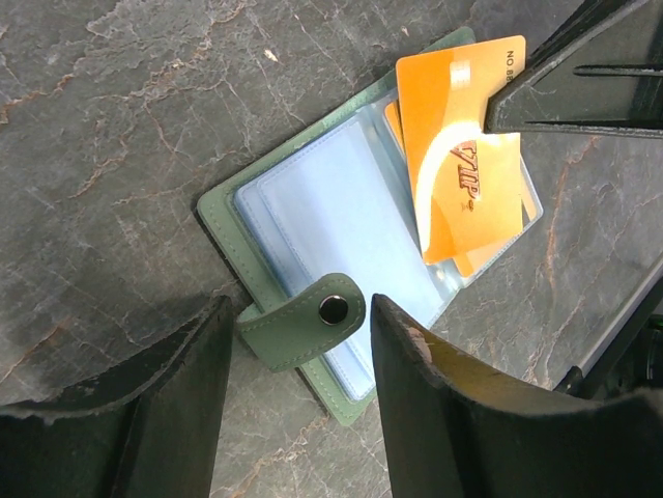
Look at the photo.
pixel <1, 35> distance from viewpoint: 4 inches
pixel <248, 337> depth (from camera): 6 inches
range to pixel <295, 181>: 6 inches
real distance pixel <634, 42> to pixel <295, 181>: 6 inches
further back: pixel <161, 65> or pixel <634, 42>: pixel <634, 42>
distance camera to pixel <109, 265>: 5 inches
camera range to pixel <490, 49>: 7 inches
